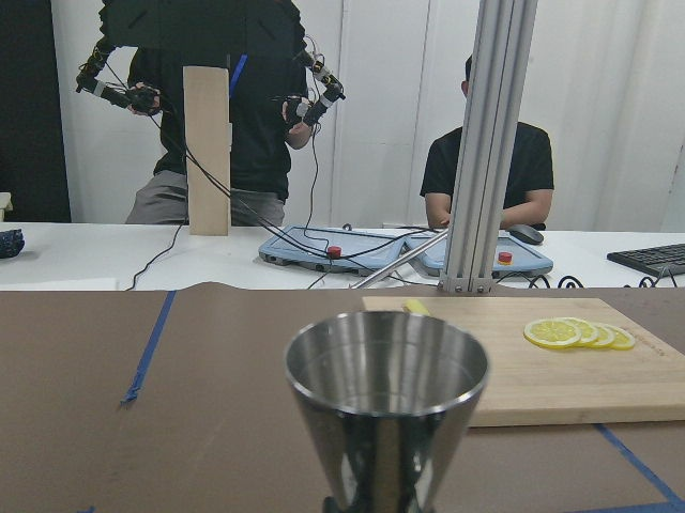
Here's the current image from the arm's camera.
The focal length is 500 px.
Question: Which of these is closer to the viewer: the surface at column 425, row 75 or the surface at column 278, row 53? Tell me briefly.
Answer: Looks like the surface at column 278, row 53.

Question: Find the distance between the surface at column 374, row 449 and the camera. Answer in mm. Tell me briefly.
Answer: Close to 130mm.

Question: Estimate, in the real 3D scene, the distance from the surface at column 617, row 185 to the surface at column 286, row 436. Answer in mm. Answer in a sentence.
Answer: I'd say 2591mm.

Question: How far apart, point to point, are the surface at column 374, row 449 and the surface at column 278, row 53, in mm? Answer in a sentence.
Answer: The distance is about 1140mm.

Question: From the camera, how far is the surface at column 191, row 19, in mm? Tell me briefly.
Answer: About 1081mm.

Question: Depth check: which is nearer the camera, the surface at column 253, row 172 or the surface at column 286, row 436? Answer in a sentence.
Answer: Pretty sure it's the surface at column 286, row 436.

